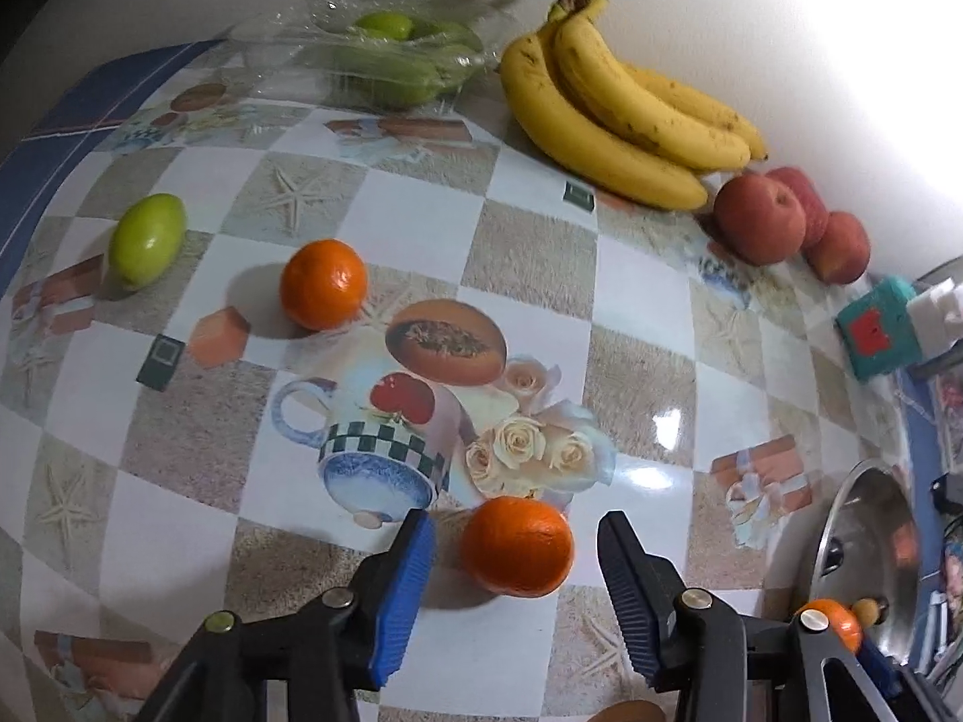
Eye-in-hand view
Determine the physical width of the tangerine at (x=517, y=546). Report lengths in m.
0.039 metres
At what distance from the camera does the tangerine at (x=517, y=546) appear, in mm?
125 millimetres
